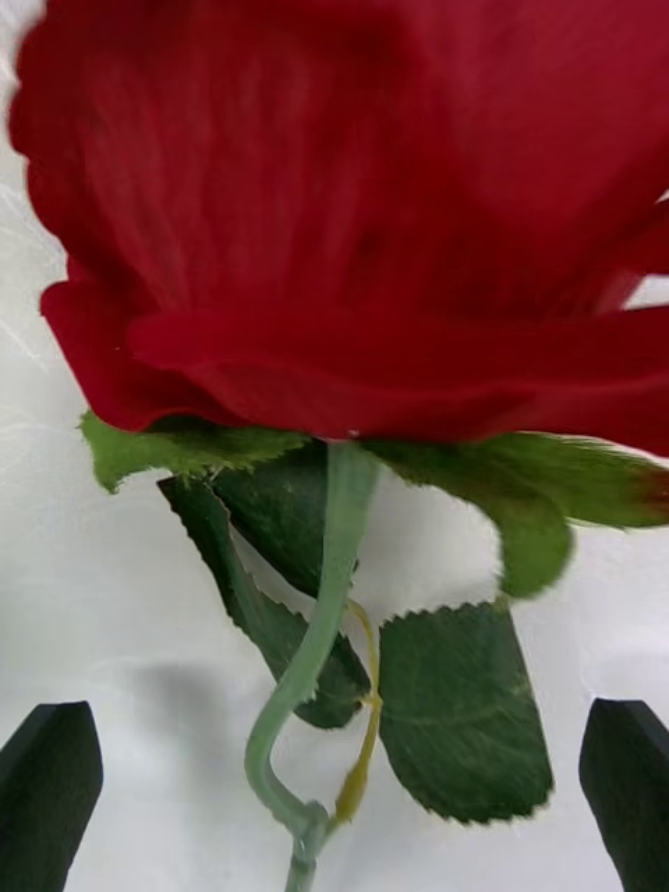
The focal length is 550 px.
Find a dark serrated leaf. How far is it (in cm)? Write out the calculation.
Position in the image: (460, 717)
Endpoints: (435, 613), (480, 821)
Apparent span = √((480 − 435)² + (821 − 613)²) = 213 px
Actual span ≈ 3.1 cm
Distance from the camera = focal length × actual span / apparent span = 550 × 3.1 / 213 = 8.0 cm
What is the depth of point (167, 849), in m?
0.14
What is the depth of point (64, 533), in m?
0.11
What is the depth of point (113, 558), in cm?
11.2
